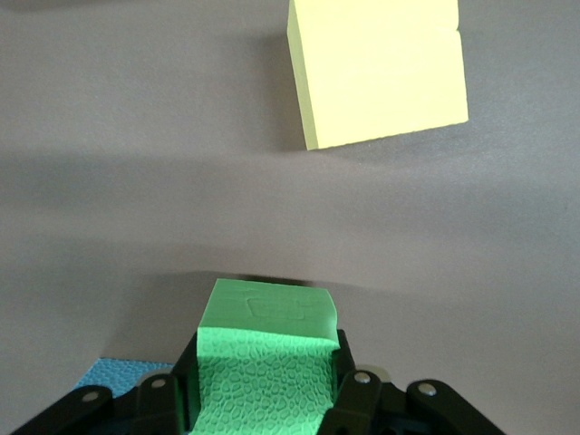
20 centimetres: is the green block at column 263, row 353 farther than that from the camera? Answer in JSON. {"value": false}
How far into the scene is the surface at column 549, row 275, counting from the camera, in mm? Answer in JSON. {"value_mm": 214}
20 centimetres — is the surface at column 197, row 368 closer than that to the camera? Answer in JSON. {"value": true}
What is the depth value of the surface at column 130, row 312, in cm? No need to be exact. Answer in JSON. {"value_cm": 21}
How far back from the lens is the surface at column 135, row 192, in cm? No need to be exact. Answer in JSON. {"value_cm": 20}
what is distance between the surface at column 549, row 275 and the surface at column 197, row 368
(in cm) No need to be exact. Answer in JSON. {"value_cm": 21}
